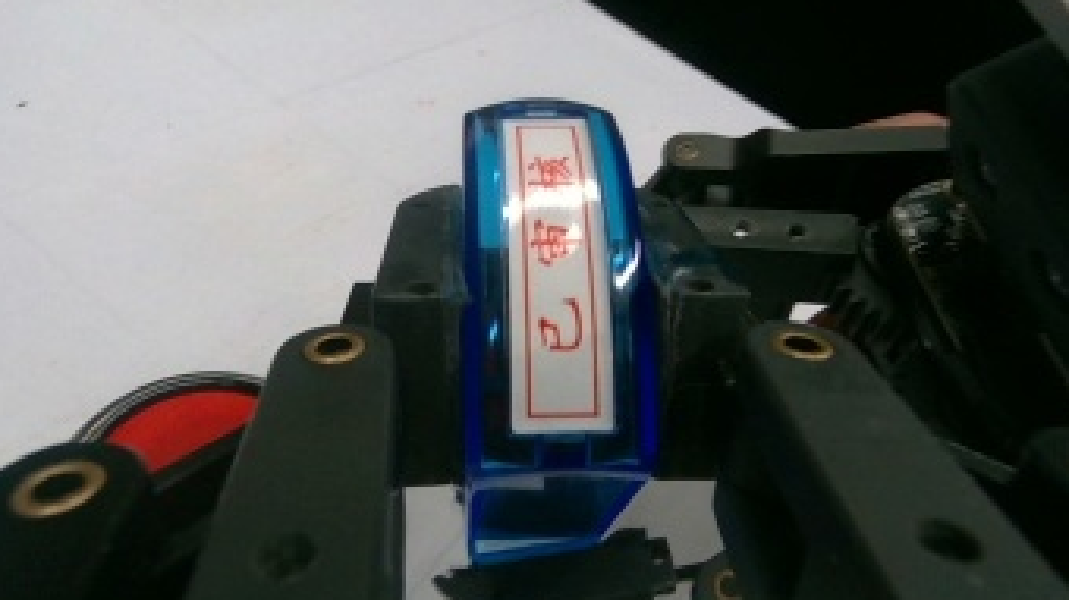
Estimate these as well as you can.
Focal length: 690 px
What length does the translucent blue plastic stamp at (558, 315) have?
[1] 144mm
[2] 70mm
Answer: 2
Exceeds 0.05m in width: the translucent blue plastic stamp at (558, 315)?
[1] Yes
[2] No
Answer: 2
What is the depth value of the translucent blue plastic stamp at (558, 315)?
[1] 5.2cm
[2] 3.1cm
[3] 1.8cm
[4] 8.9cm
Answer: 4
